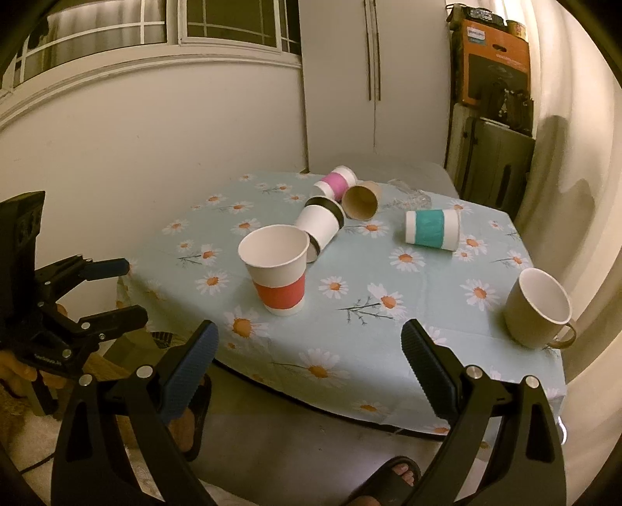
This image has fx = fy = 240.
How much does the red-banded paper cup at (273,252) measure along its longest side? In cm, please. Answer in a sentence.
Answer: It comes to about 10.0 centimeters.
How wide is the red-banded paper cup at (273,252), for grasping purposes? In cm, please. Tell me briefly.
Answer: Around 6.1 centimeters, I'd say.
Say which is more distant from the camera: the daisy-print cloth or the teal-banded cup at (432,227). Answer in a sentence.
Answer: I'd go with the teal-banded cup.
